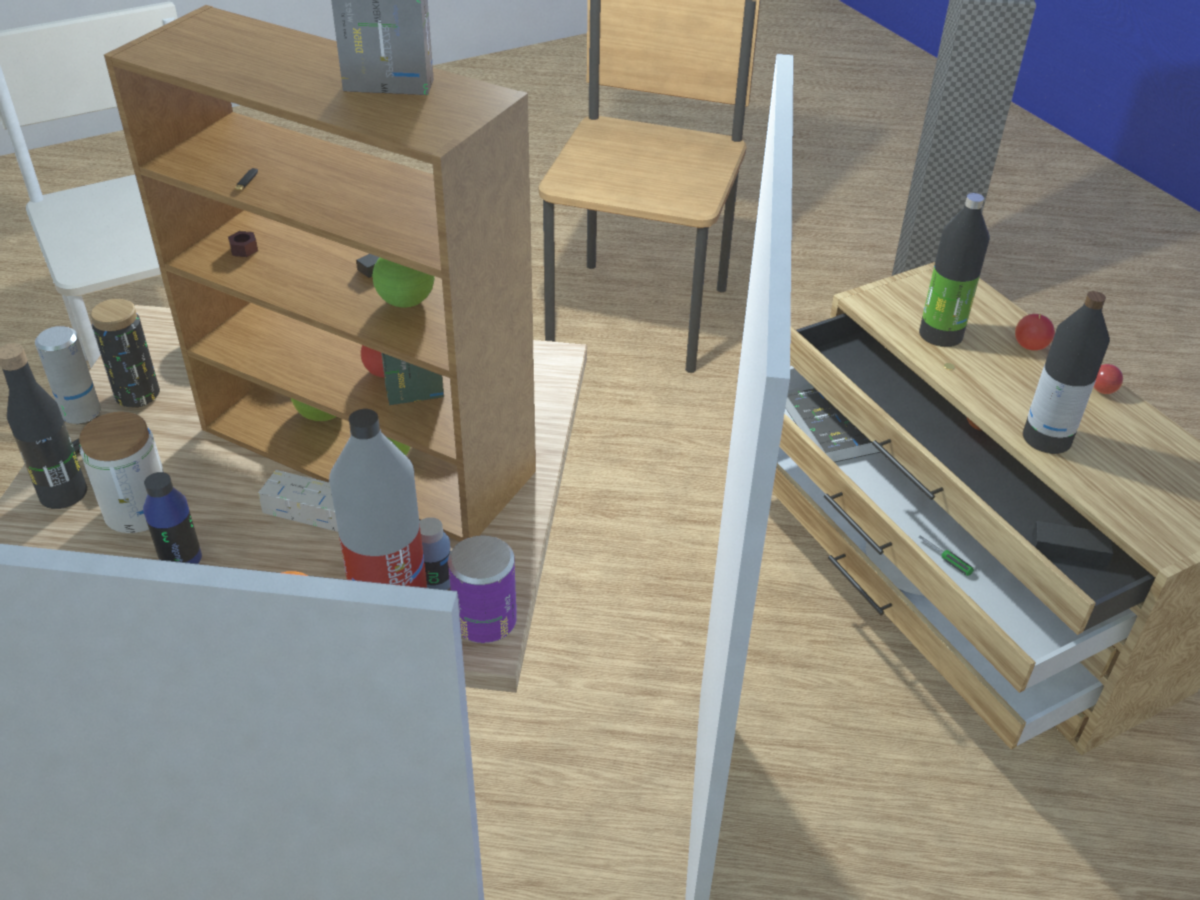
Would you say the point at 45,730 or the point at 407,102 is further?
the point at 407,102

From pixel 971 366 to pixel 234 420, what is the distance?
141.4 cm

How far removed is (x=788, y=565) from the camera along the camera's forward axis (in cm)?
266.3

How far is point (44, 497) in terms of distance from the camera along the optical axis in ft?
5.128

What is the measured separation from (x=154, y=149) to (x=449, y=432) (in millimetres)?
474

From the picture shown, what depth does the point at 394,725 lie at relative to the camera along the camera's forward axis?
1.012 metres

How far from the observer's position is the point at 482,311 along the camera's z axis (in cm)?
135.9

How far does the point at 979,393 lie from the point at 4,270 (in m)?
2.665

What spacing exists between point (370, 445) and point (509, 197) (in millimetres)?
310

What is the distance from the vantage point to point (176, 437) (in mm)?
1682

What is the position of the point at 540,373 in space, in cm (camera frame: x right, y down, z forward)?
(-8.7, -11.2, 180.1)

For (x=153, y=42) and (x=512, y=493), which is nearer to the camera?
(x=153, y=42)

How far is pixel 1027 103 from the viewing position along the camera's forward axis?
4277 millimetres

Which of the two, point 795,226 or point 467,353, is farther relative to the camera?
point 795,226

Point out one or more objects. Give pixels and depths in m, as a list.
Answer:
- can [484,588]: 1.357 m
- jar [124,353]: 1.658 m

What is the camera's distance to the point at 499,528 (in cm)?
156.4

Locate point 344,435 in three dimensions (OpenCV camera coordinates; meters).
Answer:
(-0.348, -0.020, 1.675)

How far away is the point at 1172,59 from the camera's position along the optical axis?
3718mm
